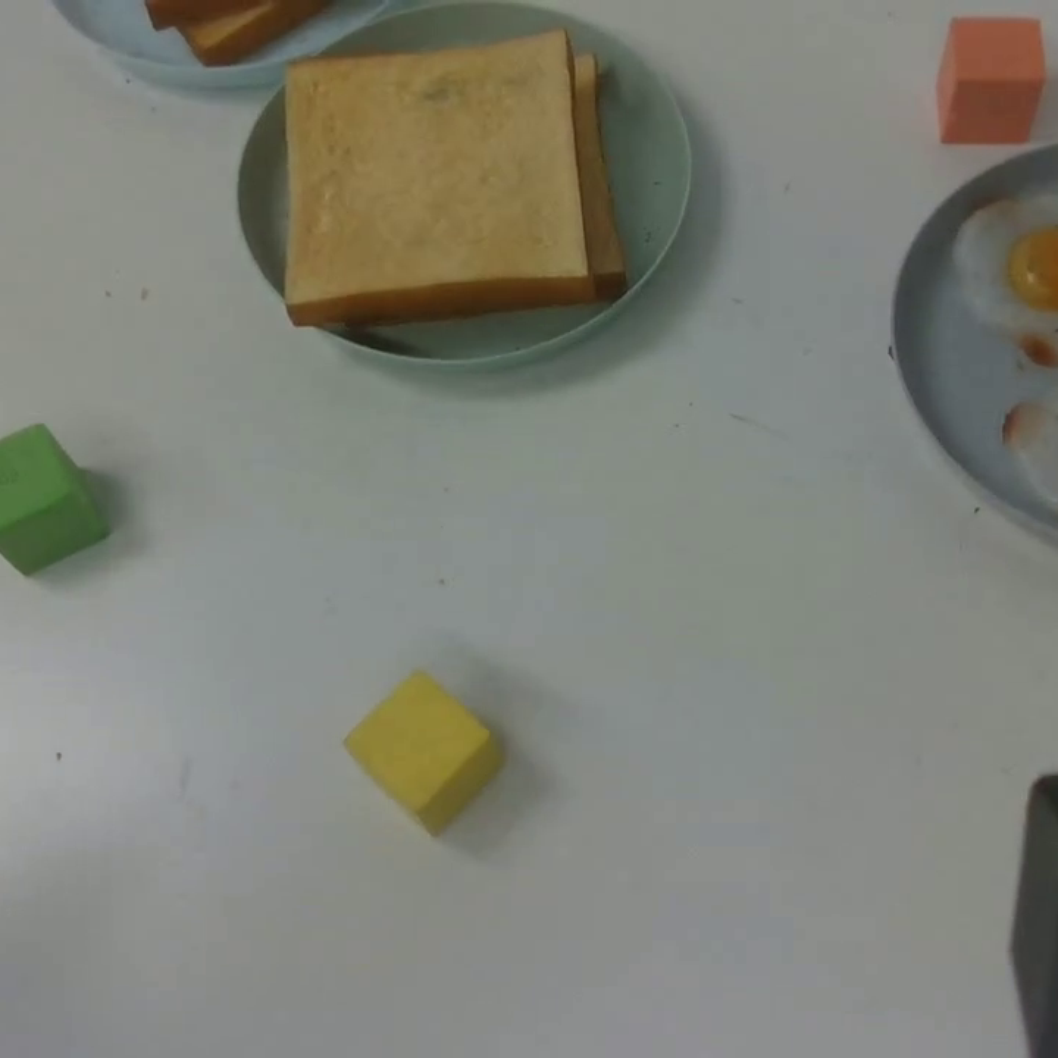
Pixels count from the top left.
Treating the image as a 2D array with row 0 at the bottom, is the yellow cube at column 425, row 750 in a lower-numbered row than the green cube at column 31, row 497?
yes
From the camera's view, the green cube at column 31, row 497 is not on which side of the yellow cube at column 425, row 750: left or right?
right
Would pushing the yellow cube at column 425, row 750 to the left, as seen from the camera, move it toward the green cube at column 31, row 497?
yes
